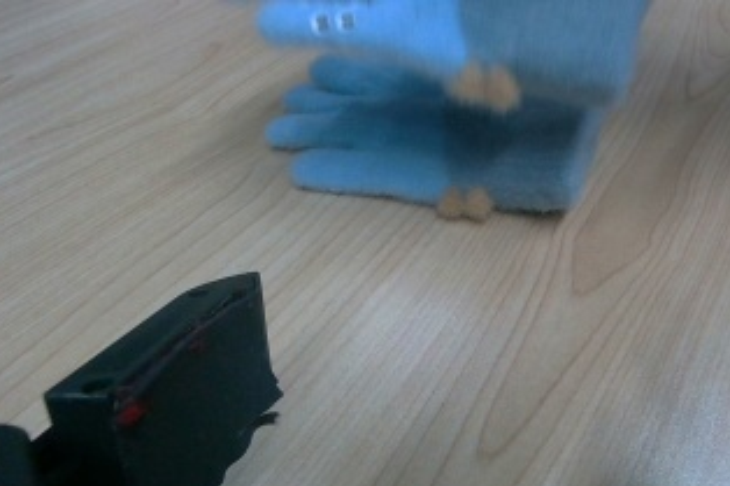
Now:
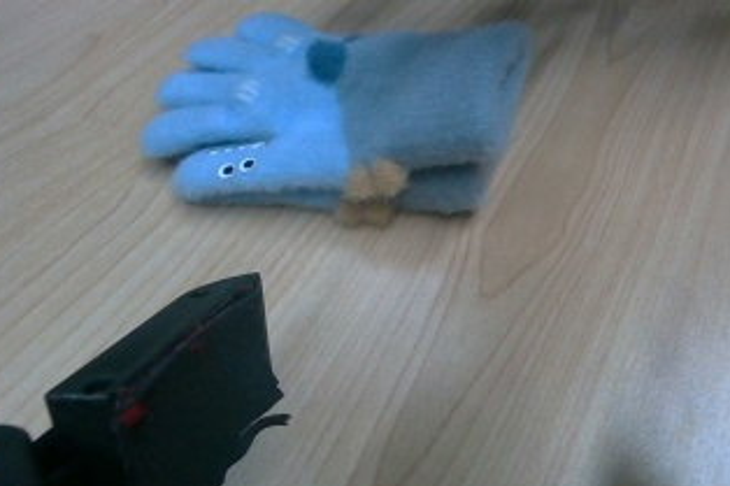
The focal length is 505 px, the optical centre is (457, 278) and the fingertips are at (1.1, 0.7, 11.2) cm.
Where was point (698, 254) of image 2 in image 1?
out of view
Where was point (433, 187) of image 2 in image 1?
[532, 185]
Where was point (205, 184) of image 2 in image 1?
[323, 172]
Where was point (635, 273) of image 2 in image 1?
[718, 285]
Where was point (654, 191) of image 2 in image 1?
out of view
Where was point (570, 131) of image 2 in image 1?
[653, 157]
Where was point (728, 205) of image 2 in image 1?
out of view
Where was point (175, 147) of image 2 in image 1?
[296, 139]
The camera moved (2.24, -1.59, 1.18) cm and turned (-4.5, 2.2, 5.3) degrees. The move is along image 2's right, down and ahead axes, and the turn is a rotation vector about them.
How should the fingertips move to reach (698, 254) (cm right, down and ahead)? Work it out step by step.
Match in image 1: out of view, so can't triangulate
Depth ~ 14.8 cm
Right of the camera = (x - centre x) * depth / focal length = (698 - 457) * 14.8 / 505 = 7.1 cm
Down from the camera = (y - centre y) * depth / focal length = (254 - 278) * 14.8 / 505 = -0.7 cm
Offset = (right, down, depth) - fingertips = (7.1, -0.7, 14.8) - (1.1, 0.7, 11.2) = (6.0, -1.4, 3.6) cm
Is that point where the fingertips would close? no
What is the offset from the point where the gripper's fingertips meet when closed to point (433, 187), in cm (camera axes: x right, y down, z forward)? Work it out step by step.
Match in image 1: (532, 185)
Lens distortion: small
With the camera's turn undone = (532, 185) rotated by (4.5, -2.2, -5.3) degrees = (503, 138)
Disparity in x = 503 - 433 = 70 px
Pixels from centre = 503 - 457 = 46 px
Depth = (focal length * move right - pixels from centre * move ahead) / disparity = (505 * 2.24 - 46 * 1.18) / 70 = (1131.2 - 54.28) / 70 = 1076.92 / 70 = 15.4 cm
Right of the camera = (x - centre x) * depth / focal length = (433 - 457) * 15.4 / 505 = -0.7 cm
Down from the camera = (y - centre y) * depth / focal length = (187 - 278) * 15.4 / 505 = -2.8 cm
Offset = (right, down, depth) - fingertips = (-0.7, -2.8, 15.4) - (1.1, 0.7, 11.2) = (-1.8, -3.5, 4.2) cm
Is that point where the fingertips would close? no
